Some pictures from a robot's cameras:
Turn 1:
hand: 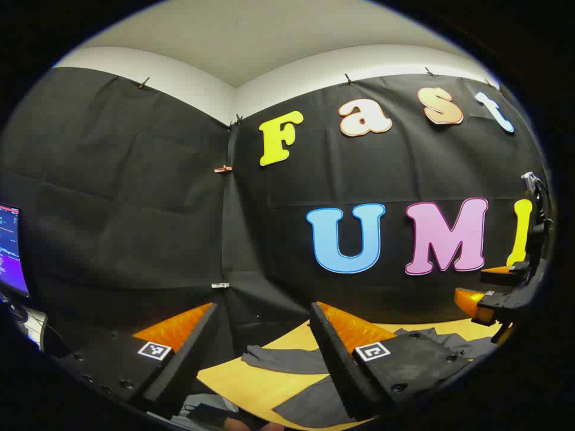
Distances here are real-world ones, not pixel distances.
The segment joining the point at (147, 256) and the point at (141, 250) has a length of 1.6 inches.
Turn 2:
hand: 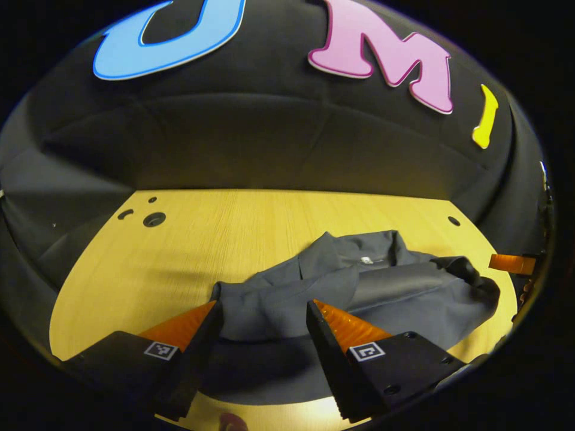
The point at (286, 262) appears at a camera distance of 11.1 inches.
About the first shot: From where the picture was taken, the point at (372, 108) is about 27.9 inches away.
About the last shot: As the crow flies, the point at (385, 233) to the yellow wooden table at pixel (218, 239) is 12.3 inches.
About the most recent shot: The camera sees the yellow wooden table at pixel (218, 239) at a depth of 12.3 inches.
